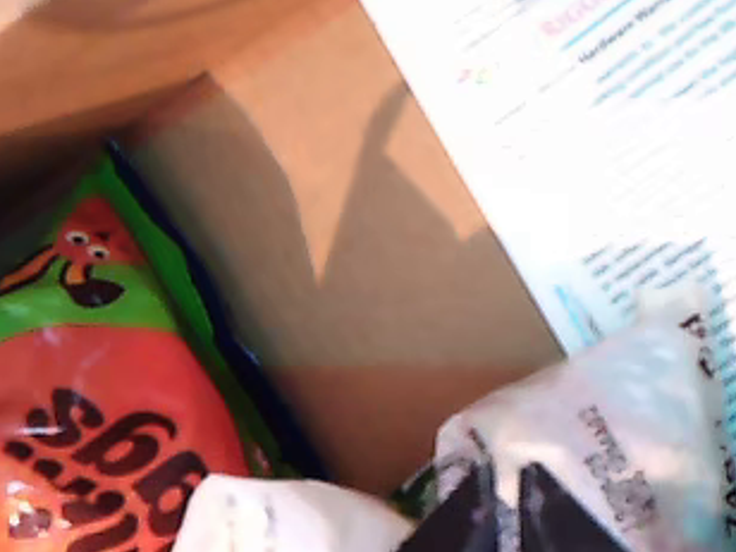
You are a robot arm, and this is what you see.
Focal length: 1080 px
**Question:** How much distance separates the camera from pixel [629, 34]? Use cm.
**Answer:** 18.7 cm

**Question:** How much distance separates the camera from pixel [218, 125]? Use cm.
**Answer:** 20.6 cm

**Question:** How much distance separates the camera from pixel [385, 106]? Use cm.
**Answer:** 19.9 cm

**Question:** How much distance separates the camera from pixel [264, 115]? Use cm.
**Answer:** 20.4 cm

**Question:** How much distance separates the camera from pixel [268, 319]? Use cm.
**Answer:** 20.9 cm

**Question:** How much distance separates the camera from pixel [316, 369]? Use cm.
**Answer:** 20.9 cm

